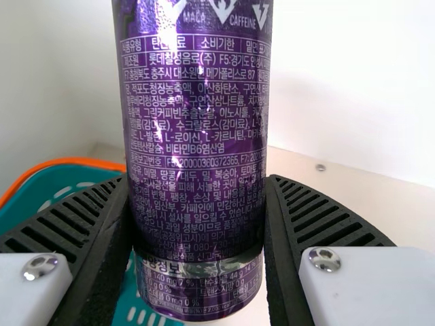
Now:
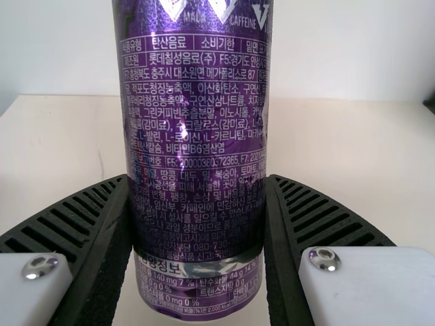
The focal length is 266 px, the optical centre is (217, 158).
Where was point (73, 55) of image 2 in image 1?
[273, 132]
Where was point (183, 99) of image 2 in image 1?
moved
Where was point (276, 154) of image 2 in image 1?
[377, 224]
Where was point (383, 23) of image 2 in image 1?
out of view
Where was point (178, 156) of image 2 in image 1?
moved
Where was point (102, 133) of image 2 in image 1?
hidden
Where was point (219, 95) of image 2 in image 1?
moved
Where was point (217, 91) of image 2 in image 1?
moved
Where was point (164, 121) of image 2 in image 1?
moved
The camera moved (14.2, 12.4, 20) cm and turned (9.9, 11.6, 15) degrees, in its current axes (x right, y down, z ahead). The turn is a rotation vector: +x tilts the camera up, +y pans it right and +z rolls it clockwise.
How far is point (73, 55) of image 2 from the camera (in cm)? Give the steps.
In image 1: (273, 132)
Lens distortion: small
With the camera's turn undone = (273, 132) rotated by (-9.9, -11.6, -15) degrees = (216, 171)
Disparity in x = 216 − 73 = 143 px
Pixels from centre = 216 − 217 = -1 px
Depth = (focal length × move right − pixels from centre × move ahead) ÷ disparity = (266 × 14.2 − (-1) × 20) ÷ 143 = (3777.2 − (-20)) ÷ 143 = 3797.2 ÷ 143 = 26.6 cm
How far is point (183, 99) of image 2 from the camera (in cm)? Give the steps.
In image 1: it moved, so can't triangulate
Estimated depth ≈ 8.2 cm
